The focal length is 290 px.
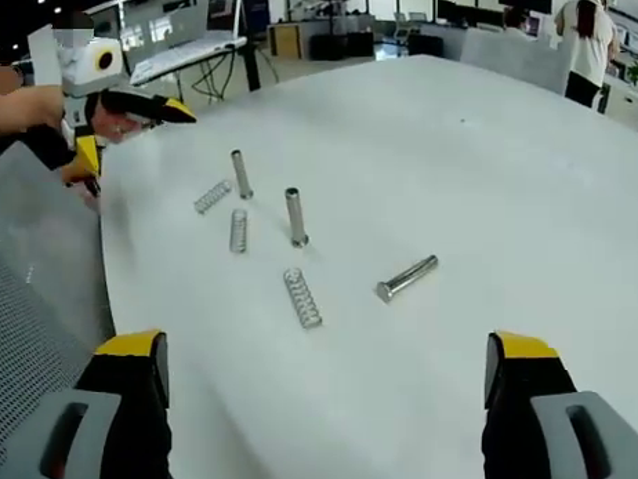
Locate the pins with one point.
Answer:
[294, 217]

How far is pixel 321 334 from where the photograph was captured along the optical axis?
20.5 cm

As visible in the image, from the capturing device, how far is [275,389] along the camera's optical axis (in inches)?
6.94

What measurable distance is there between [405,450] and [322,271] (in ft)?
0.518

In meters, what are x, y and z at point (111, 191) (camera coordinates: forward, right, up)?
(0.386, -0.340, 0.070)

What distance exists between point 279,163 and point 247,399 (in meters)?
0.301

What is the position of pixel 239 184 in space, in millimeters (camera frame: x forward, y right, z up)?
(325, -92, 63)

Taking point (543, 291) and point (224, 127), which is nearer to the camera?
point (543, 291)

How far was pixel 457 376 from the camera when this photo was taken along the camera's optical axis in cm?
16.8

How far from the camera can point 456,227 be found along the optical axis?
0.884 ft

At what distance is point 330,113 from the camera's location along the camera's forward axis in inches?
19.95

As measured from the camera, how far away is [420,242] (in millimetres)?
261

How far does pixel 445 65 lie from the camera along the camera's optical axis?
847mm

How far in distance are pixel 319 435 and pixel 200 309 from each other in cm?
13.7

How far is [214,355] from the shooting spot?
0.642 feet

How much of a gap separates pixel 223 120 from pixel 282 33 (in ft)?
16.177

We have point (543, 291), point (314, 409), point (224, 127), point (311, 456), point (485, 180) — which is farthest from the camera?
point (224, 127)

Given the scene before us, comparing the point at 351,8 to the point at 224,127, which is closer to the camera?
the point at 224,127
